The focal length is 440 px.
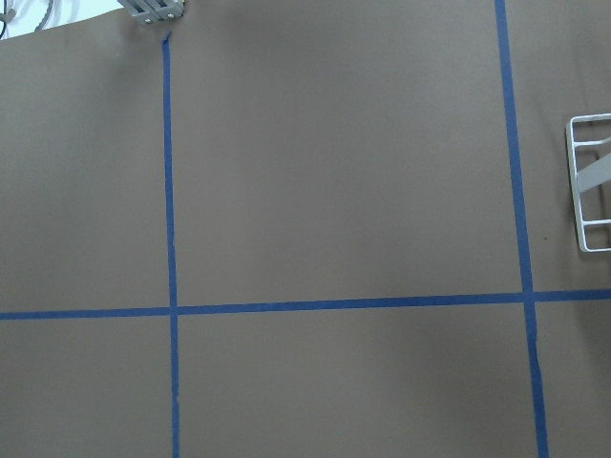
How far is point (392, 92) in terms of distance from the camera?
49.0 centimetres

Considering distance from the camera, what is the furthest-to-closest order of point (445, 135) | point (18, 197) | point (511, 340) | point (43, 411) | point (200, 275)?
point (18, 197) > point (43, 411) > point (200, 275) > point (445, 135) > point (511, 340)

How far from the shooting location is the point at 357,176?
1.613 feet

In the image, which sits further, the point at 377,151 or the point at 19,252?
the point at 19,252

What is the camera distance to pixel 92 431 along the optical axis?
1.791 feet

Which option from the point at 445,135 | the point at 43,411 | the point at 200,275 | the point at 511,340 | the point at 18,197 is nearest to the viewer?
the point at 511,340

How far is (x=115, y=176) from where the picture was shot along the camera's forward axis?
1.877ft

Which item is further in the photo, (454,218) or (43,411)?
(43,411)

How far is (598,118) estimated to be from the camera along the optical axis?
17.02 inches

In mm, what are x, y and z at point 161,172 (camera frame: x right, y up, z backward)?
(-182, 70, -555)

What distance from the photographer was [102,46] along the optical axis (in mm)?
596

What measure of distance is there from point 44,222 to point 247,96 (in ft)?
1.069

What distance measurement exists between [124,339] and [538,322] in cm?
46.9

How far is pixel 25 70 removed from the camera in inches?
24.68

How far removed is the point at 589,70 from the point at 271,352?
445mm

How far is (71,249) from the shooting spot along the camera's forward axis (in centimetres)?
57.9

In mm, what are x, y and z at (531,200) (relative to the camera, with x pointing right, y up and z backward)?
(226, 27, -444)

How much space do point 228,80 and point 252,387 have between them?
0.367 metres

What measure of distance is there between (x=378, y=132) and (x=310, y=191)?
0.100 metres

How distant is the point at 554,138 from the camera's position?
44.4cm

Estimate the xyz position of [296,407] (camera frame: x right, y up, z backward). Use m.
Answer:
(-0.011, -0.198, -0.485)

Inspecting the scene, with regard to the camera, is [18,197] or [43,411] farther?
[18,197]

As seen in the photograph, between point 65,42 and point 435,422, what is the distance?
2.209 feet
